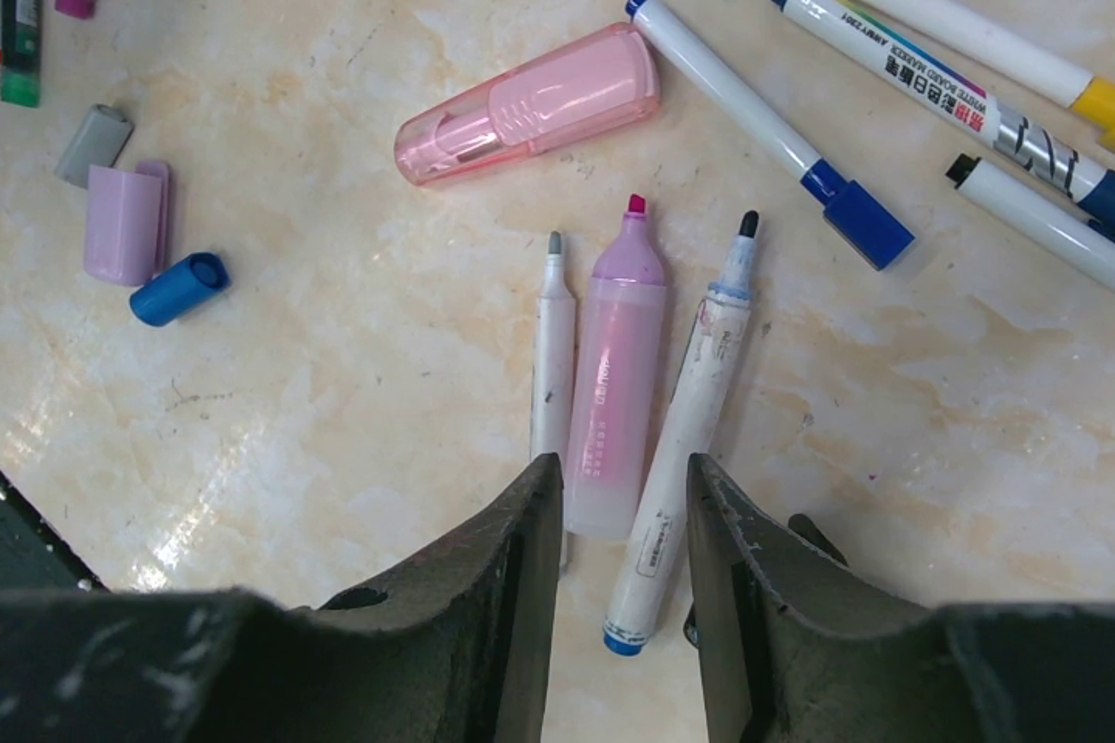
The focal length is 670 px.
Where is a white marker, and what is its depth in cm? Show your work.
Pixel: (727, 302)
Opposite edges: (622, 655), (753, 213)
Size in pixels = √((753 − 622)² + (655 − 213)²) = 461 px
Actual size ≈ 13.9 cm
Depth = focal length × actual size ÷ size in pixels = 670 × 13.9 ÷ 461 = 20.2 cm
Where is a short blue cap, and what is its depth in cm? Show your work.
Pixel: (192, 282)
Opposite edges: (136, 315), (222, 263)
Size in pixels = √((222 − 136)² + (315 − 263)²) = 100 px
Actual size ≈ 3.5 cm
Depth = focal length × actual size ÷ size in pixels = 670 × 3.5 ÷ 100 = 23.4 cm
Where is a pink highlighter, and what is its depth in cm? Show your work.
Pixel: (586, 89)
Opposite edges: (400, 171), (652, 60)
Size in pixels = √((652 − 400)² + (171 − 60)²) = 275 px
Actual size ≈ 8.5 cm
Depth = focal length × actual size ÷ size in pixels = 670 × 8.5 ÷ 275 = 20.7 cm
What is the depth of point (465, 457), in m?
0.227
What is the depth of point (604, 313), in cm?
19.7
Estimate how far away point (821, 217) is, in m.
0.191
